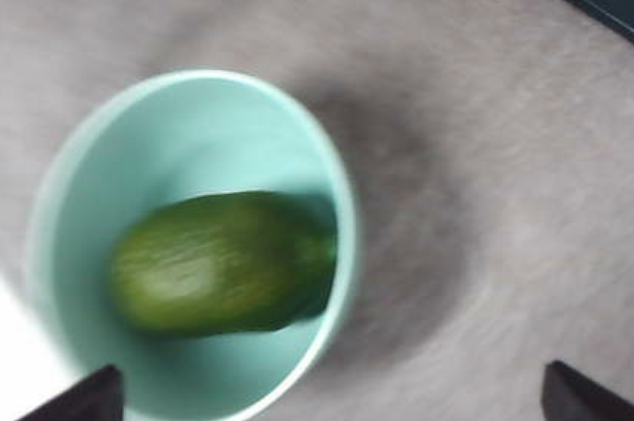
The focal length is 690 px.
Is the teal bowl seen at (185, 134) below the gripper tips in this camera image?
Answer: No
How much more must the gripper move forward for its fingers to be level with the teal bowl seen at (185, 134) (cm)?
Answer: Approximately 15.1 cm
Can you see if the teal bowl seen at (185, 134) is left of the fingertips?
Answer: Yes
